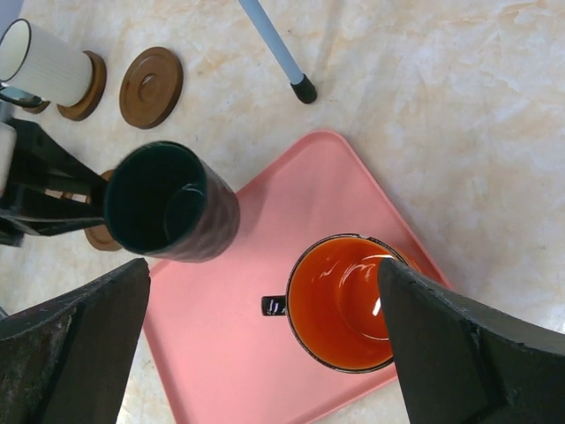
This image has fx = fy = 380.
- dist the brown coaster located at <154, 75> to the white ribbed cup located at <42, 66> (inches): 6
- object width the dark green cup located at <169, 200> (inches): 4
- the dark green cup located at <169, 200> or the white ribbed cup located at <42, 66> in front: dark green cup
